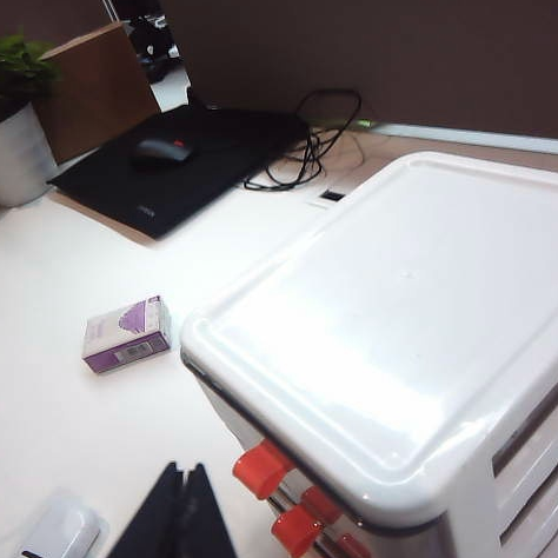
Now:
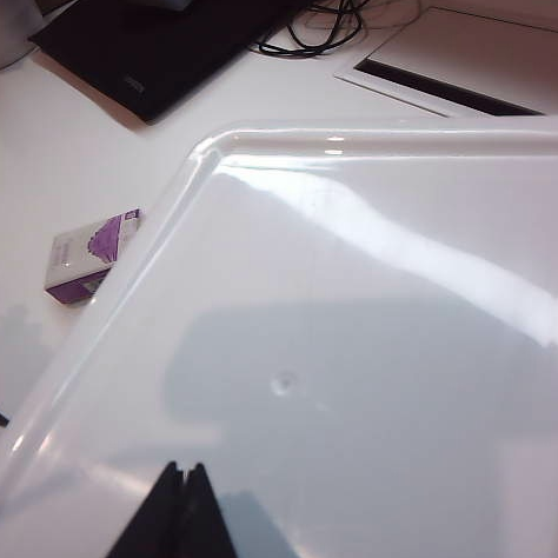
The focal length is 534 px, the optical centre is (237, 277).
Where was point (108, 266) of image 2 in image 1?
[138, 336]
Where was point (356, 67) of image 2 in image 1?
[321, 196]
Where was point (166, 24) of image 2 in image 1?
[168, 169]
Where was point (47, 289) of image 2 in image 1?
[84, 358]
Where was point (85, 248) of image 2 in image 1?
[116, 325]
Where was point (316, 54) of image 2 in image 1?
[289, 189]
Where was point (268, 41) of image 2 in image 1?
[251, 180]
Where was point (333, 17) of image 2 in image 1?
[300, 164]
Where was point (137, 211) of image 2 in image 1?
[158, 296]
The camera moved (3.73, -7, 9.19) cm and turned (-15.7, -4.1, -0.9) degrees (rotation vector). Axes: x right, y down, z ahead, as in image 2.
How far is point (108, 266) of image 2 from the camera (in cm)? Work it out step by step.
Same point in image 1: (138, 336)
Lens distortion: small
With the camera's turn undone = (138, 336) rotated by (15.7, 4.1, 0.9) degrees = (177, 187)
Shift in y = 187 − 266 = -79 px
Pixels from centre = 187 − 277 = -90 px
Depth = (focal length × move down − pixels from centre × move ahead) ÷ shift = (534 × (-7) − (-90) × 9.19) ÷ (-79) = (-3738 − (-827.1)) ÷ (-79) = -2910.9 ÷ (-79) = 36.8 cm
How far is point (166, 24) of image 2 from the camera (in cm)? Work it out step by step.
Same point in image 1: (168, 169)
Lens distortion: small
With the camera's turn undone = (168, 169) rotated by (15.7, 4.1, 0.9) degrees = (205, 4)
Shift in x = 205 − 166 = 39 px
Pixels from centre = 205 − 237 = -32 px
Depth = (focal length × move right − pixels from centre × move ahead) ÷ shift = (534 × 3.73 − (-32) × 9.19) ÷ 39 = (1991.82 − (-294.08)) ÷ 39 = 2285.9 ÷ 39 = 58.6 cm
